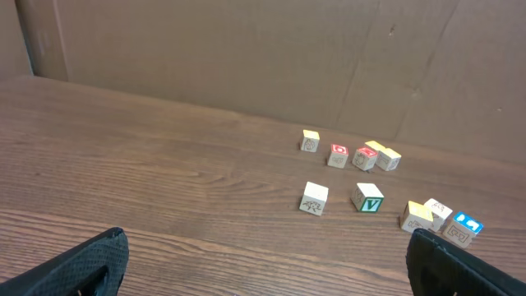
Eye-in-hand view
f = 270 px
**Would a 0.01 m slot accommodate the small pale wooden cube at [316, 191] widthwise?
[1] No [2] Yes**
[1]

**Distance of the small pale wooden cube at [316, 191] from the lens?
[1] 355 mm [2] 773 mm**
[1]

